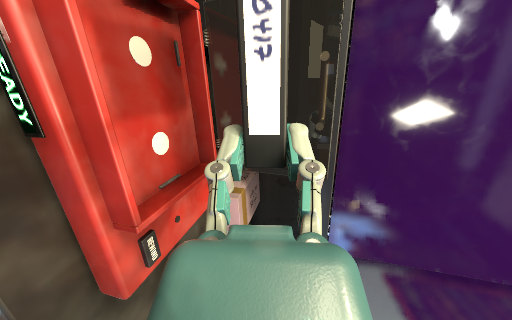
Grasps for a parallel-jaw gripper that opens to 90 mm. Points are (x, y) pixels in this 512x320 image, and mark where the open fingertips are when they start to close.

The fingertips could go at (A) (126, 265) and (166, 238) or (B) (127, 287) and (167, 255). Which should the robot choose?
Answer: A

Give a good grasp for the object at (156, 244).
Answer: [[133, 263], [161, 235]]

